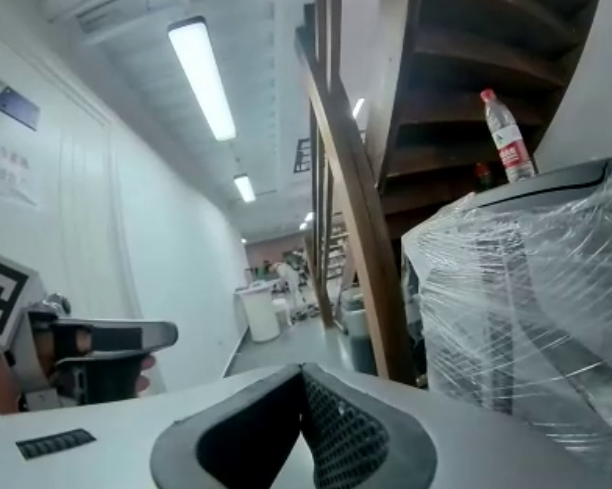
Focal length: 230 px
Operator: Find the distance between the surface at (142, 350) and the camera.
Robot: From where the picture was taken, the surface at (142, 350) is about 15 cm away.
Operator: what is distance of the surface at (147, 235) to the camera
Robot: Along the camera's viewing axis, the surface at (147, 235) is 137 cm out.
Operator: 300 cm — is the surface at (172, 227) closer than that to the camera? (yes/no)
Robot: yes
